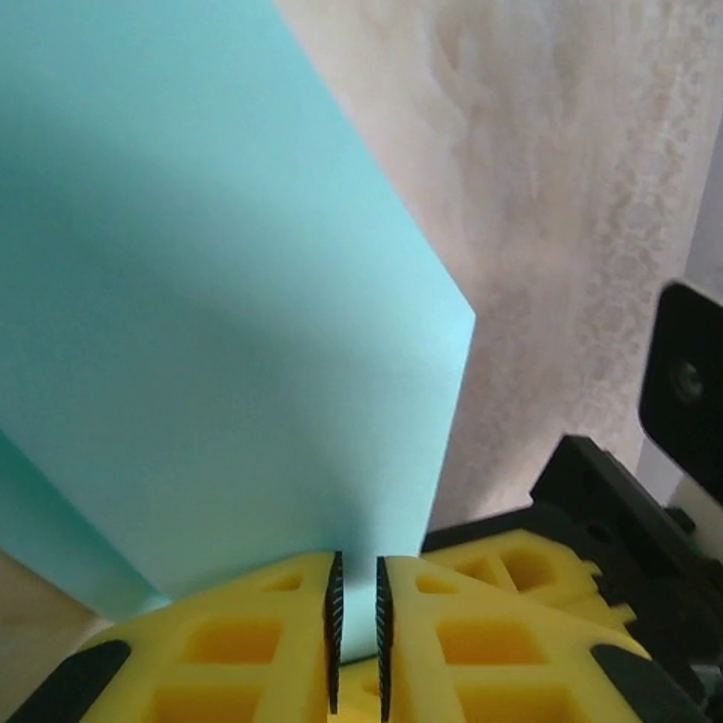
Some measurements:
the teal paper sheet @ x=160, y=262 left/right from fingers	left by 21 millimeters
